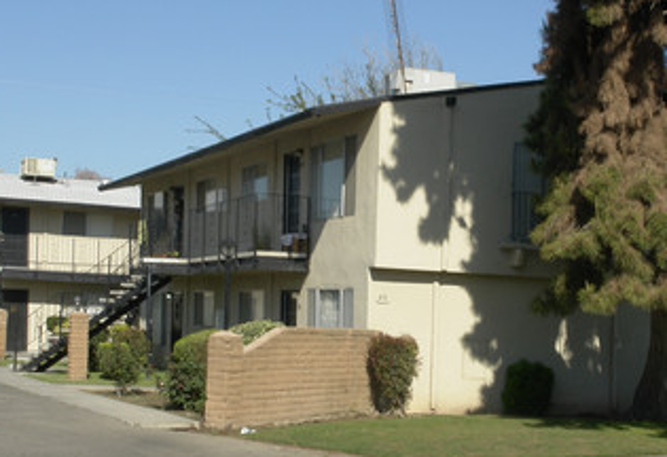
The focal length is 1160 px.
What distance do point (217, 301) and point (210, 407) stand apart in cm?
1187

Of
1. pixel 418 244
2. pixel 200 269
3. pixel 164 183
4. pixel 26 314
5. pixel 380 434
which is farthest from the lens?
pixel 26 314

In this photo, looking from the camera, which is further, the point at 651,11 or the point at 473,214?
the point at 473,214

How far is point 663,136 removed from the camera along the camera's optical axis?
18.9 metres

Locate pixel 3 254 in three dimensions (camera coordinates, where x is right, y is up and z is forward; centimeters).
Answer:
(-1236, -100, 4393)

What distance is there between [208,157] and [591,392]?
11373 mm

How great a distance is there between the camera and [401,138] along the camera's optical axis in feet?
73.3

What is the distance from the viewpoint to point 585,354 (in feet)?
80.2

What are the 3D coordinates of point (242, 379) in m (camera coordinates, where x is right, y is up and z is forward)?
(-1.50, -2.50, 19.21)

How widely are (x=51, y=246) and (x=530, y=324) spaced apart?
26189mm

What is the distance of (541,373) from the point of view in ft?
75.5

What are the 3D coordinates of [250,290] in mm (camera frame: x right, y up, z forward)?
(-1994, -1517, 28188)

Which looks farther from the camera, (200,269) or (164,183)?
(164,183)

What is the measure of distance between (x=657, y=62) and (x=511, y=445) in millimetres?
6864

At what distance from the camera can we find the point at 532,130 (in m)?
21.1

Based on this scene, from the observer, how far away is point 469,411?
2321 centimetres

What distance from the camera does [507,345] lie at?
2365 centimetres

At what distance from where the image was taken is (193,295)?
32.7 metres

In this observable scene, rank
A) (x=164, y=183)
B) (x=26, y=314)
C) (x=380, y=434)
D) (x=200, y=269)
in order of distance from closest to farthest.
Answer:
(x=380, y=434) < (x=200, y=269) < (x=164, y=183) < (x=26, y=314)

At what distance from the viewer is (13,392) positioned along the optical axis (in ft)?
83.2

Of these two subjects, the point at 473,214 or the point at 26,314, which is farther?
the point at 26,314

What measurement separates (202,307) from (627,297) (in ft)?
54.0

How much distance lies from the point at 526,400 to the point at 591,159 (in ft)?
19.6
